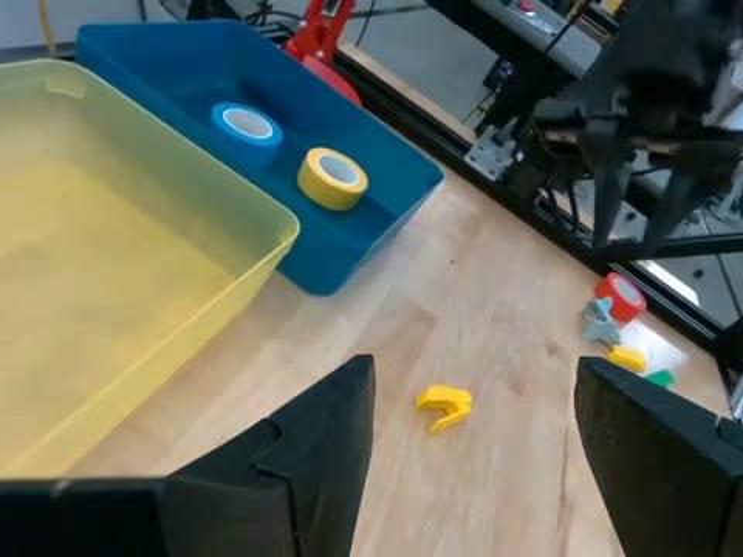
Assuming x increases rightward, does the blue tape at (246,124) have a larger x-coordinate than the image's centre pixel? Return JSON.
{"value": "no"}

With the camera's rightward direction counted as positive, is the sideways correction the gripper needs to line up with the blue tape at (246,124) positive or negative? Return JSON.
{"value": "negative"}

